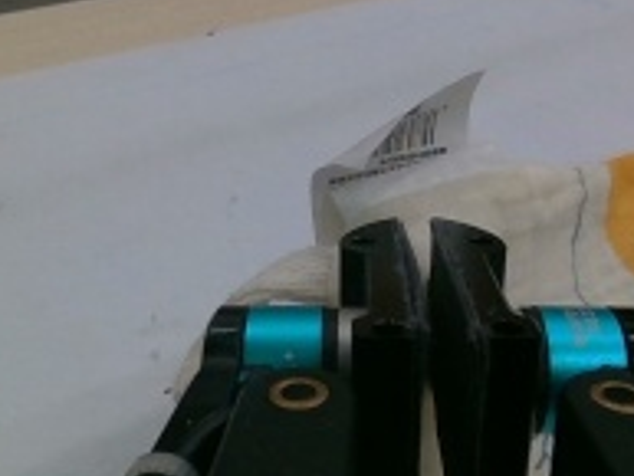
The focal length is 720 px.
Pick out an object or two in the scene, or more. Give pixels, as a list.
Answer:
- white barcode label [412, 142]

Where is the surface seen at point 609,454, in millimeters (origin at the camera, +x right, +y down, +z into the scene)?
(26, 19, 61)

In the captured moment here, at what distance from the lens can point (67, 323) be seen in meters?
0.196

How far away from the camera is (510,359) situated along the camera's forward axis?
75 millimetres

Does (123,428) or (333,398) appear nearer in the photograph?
(333,398)

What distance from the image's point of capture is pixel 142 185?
0.234 metres

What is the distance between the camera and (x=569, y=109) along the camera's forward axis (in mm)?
289

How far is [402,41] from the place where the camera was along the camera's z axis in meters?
0.310

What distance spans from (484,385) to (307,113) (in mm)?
204

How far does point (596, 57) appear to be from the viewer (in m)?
0.319

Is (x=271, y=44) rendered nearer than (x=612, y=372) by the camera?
No

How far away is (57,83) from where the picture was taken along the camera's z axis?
0.266m

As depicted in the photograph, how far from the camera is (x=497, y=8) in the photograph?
33.8 centimetres

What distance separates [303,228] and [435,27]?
141 mm

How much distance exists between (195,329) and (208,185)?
5.8cm

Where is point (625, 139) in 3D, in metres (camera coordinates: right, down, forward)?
(0.123, -0.039, 0.280)

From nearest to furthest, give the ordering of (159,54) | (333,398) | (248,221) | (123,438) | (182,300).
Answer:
(333,398) < (123,438) < (182,300) < (248,221) < (159,54)
